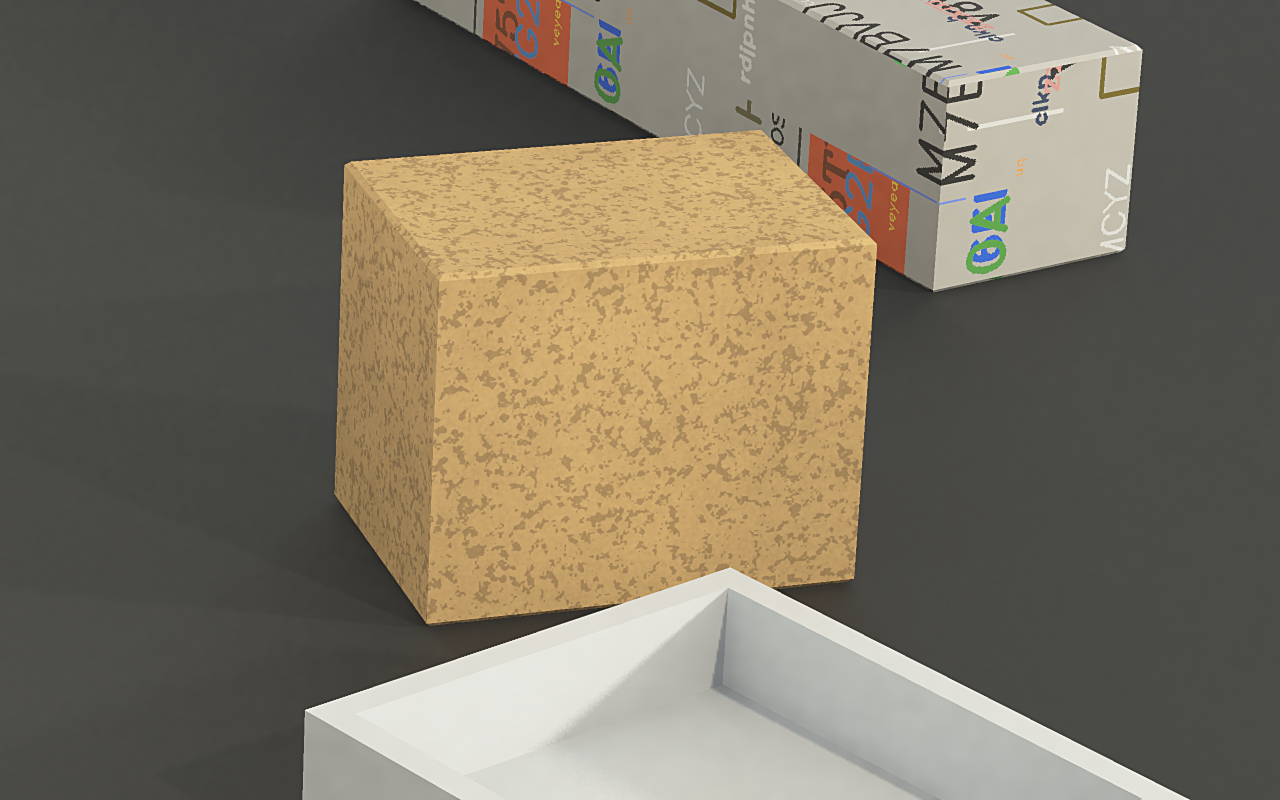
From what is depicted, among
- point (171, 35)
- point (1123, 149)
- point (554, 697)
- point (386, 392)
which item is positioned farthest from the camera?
point (171, 35)

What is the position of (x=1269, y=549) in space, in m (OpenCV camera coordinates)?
(0.096, 0.023, 0.867)

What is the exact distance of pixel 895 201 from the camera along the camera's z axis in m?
0.96

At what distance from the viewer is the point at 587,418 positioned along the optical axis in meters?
0.82

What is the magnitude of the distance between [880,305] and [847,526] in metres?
0.11

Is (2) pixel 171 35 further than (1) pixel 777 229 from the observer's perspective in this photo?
Yes

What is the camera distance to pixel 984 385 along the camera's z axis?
921mm

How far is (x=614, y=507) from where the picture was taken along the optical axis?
0.83 metres

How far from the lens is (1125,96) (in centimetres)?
96.5

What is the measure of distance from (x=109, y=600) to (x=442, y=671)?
0.08m

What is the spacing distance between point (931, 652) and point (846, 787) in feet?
0.17

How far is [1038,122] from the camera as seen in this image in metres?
0.96

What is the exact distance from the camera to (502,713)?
0.78 metres

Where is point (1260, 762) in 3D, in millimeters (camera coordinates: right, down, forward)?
(88, 51, 800)

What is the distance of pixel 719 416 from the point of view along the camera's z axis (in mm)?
829

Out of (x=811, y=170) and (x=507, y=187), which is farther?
(x=811, y=170)

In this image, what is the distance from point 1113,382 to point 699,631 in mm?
147
